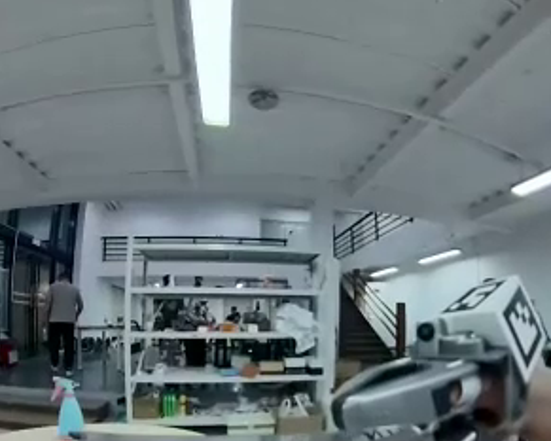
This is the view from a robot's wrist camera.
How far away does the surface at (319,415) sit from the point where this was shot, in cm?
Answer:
196.7
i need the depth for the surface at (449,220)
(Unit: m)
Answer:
3.767
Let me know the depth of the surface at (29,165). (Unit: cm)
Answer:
255.9
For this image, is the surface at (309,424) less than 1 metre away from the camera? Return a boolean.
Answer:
False
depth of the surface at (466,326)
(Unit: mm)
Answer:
200
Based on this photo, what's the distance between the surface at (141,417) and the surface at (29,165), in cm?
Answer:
284.9
